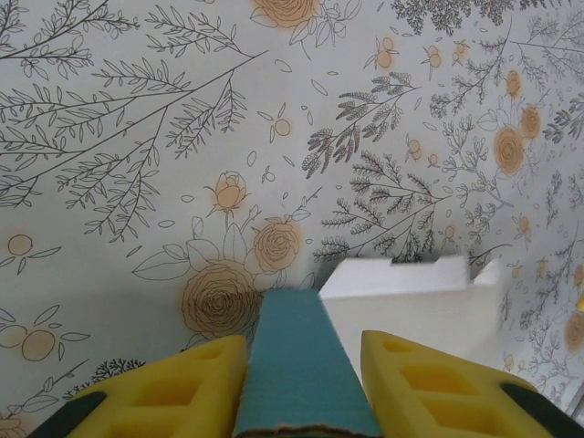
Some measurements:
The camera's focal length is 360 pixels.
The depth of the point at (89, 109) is 15.4 centimeters.
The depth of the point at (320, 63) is 20.7 centimeters.
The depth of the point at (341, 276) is 20.9 centimeters.
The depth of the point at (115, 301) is 15.9 centimeters.
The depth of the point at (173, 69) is 16.9 centimeters.
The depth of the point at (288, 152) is 19.9 centimeters.
